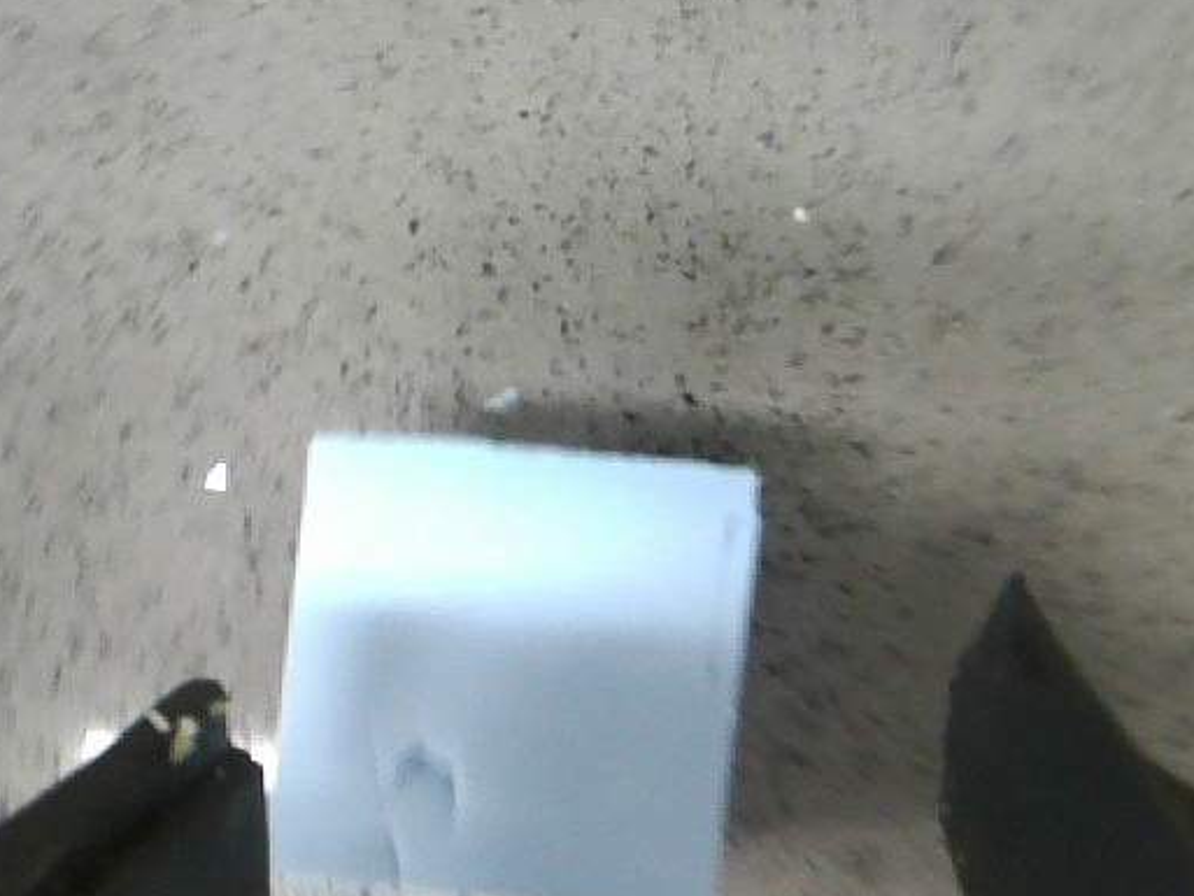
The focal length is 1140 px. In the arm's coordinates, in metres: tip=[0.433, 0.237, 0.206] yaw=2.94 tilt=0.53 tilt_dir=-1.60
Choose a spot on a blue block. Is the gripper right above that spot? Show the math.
Blue block: pixel (520, 617)
Spot straight below the gripper: (622, 730)
Error right in the picture ~ -0.013 m
Error up in the picture ~ 0.014 m
Picture right, in the arm's axes = (cos(yaw), sin(yaw)) = (cos(2.94), sin(2.94)) = (-0.980, 0.200)
Picture up, in the arm's axes = (-sin(yaw), cos(yaw)) = (-0.200, -0.980)
Move = error right * picture right + error up * picture up = -0.013 * (-0.980, 0.200) + 0.014 * (-0.200, -0.980) = (0.010, -0.016) m
New position = tip + move = (0.433, 0.237) + (0.010, -0.016) = (0.443, 0.221) m
Distance to move = sqrt(0.010**2 + (-0.016)**2) = 0.019 m
Lined up (within 0.02 m)? 0.019 < 0.02, so yes
